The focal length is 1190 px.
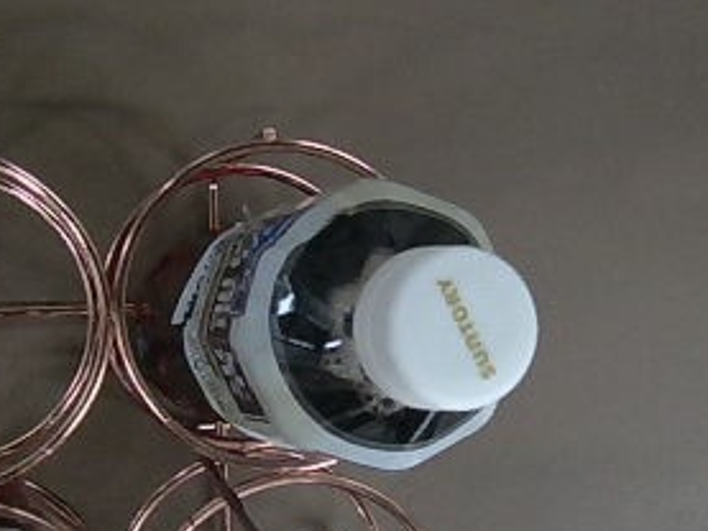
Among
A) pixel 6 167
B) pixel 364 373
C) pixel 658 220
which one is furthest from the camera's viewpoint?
pixel 658 220

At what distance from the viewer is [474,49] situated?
0.44 metres

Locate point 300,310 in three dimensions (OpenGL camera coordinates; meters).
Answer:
(-0.012, -0.010, -0.260)

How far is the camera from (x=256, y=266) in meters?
0.28

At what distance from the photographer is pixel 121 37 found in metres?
0.41

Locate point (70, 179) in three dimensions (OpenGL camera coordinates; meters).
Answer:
(-0.095, 0.029, -0.404)

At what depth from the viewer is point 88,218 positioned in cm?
40.5

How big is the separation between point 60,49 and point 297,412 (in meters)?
0.19

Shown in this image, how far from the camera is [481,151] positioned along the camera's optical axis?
438mm

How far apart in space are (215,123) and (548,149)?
122 mm

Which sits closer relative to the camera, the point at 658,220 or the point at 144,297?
the point at 144,297

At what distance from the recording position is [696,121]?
45.8 centimetres

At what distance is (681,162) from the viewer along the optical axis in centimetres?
45.7

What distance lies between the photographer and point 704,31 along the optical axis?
1.505 ft

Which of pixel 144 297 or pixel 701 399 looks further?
pixel 701 399

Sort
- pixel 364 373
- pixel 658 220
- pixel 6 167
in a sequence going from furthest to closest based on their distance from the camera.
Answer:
pixel 658 220 → pixel 6 167 → pixel 364 373

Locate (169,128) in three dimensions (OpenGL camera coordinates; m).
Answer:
(-0.063, 0.046, -0.412)

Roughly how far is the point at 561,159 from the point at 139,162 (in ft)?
0.50

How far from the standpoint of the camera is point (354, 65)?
427 millimetres

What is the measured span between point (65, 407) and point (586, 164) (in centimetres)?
20.8

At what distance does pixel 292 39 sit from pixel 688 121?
15.3 centimetres

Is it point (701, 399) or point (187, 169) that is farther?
point (701, 399)

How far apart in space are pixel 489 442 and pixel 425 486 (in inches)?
1.15
